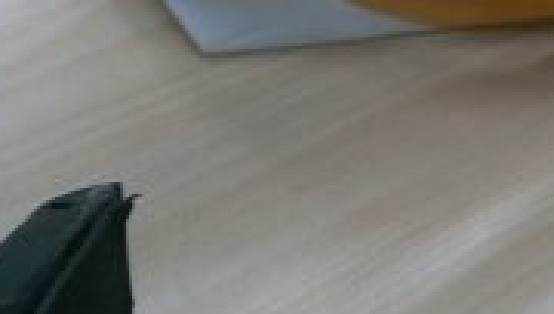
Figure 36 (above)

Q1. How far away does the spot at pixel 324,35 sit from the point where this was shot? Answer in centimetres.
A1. about 21.7 cm

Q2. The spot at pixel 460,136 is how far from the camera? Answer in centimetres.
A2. about 20.3 cm

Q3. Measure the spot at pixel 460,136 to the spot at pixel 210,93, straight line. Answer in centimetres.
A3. about 7.7 cm

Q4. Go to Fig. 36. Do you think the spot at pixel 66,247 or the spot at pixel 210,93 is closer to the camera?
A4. the spot at pixel 66,247

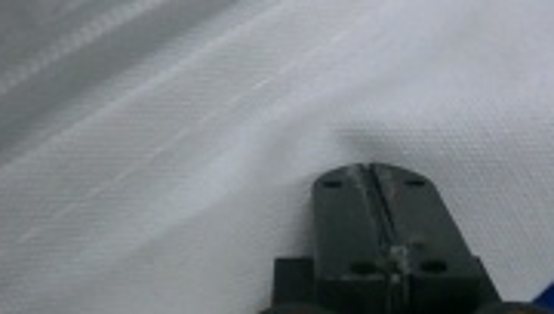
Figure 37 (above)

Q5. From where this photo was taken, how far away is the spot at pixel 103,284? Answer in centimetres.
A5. about 11.0 cm

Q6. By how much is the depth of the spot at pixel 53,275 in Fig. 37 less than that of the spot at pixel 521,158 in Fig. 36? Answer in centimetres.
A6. 9.1 cm

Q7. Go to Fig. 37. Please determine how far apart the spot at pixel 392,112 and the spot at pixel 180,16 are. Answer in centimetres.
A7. about 4.4 cm

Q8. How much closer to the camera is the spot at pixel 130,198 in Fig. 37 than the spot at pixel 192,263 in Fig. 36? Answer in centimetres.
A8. 5.7 cm

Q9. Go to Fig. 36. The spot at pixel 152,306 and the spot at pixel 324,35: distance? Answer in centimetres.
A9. about 10.2 cm

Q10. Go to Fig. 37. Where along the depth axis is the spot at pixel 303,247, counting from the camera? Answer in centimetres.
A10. about 11.7 cm

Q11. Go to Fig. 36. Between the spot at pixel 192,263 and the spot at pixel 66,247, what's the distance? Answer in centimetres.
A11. about 9.5 cm

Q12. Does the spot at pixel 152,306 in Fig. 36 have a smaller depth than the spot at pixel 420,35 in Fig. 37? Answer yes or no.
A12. no

